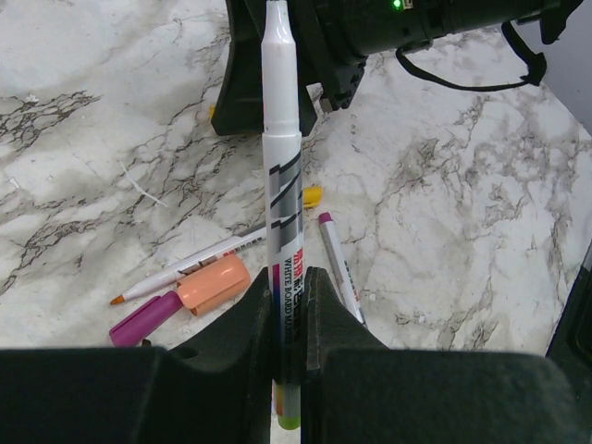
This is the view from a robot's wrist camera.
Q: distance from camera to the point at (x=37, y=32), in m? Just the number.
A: 0.271
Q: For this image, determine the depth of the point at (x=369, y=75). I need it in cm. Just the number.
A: 40.0
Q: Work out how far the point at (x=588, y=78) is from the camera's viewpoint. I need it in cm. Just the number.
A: 56.3
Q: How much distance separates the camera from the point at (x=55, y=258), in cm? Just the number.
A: 21.9
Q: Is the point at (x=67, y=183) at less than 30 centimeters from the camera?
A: yep
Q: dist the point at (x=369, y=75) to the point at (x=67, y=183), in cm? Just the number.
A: 29.1
